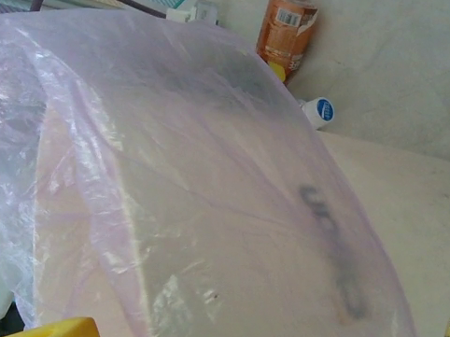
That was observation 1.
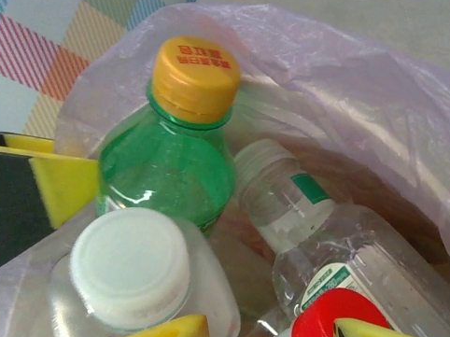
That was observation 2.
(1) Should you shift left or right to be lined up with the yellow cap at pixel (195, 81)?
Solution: left
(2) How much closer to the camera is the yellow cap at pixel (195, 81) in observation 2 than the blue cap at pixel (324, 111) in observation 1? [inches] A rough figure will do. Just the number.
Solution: 11
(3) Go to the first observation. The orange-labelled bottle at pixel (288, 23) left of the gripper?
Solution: No
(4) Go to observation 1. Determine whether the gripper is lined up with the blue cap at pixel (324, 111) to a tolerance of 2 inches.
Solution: No
